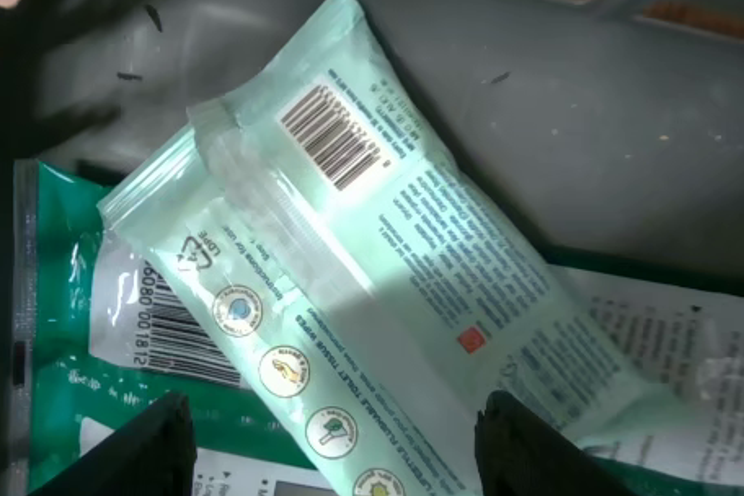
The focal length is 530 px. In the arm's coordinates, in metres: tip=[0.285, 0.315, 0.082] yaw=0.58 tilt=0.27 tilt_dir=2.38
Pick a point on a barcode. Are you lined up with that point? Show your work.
Barcode: pixel (320, 121)
Spot straight below the gripper: (339, 346)
Gap right in the image ≈ -0.006 m
Gap up in the image ≈ 0.054 m
Image right, in the arm's axes = (cos(yaw), sin(yaw)) = (cos(0.58), sin(0.58)) = (0.836, 0.548)
Image up, in the arm's axes = (-sin(yaw), cos(yaw)) = (-0.548, 0.836)
Move = gap right × image right + gap up × image up = -0.006 × (0.836, 0.548) + 0.054 × (-0.548, 0.836) = (-0.035, 0.042) m
Goal = tip + move = (0.285, 0.315) + (-0.035, 0.042) = (0.250, 0.357) m
Distance to move = √((-0.035)² + 0.042²) = 0.055 m
Lined up (within 0.02 m)? 0.055 ≥ 0.02, so no
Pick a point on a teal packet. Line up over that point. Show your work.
Teal packet: pixel (382, 305)
Spot straight below the gripper: (339, 346)
Gap right in the image ≈ 0.009 m
Gap up in the image ≈ 0.011 m
Image right, in the arm's axes = (cos(yaw), sin(yaw)) = (cos(0.58), sin(0.58)) = (0.836, 0.548)
Image up, in the arm's axes = (-sin(yaw), cos(yaw)) = (-0.548, 0.836)
Move = gap right × image right + gap up × image up = 0.009 × (0.836, 0.548) + 0.011 × (-0.548, 0.836) = (0.001, 0.014) m
Goal = tip + move = (0.285, 0.315) + (0.001, 0.014) = (0.286, 0.329) m
Distance to move = √(0.001² + 0.014²) = 0.014 m
Already lined up (within 0.02 m)? 0.014 < 0.02, so yes
